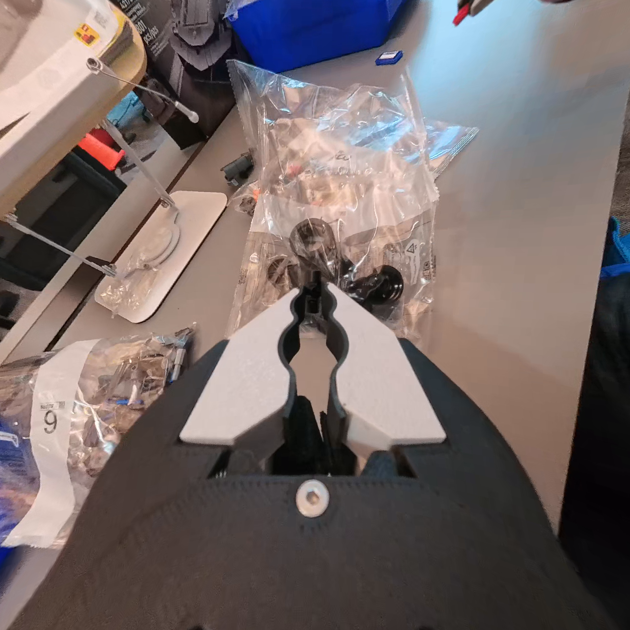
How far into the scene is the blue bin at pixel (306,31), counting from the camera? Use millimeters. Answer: 440 millimeters
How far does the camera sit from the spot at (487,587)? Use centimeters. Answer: 3.9 centimeters
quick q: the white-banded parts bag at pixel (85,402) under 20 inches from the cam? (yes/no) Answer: yes
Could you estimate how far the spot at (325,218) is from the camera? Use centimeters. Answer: 20.9 centimeters
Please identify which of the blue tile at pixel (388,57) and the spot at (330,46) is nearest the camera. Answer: the blue tile at pixel (388,57)
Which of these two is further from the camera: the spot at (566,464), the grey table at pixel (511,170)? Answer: the grey table at pixel (511,170)
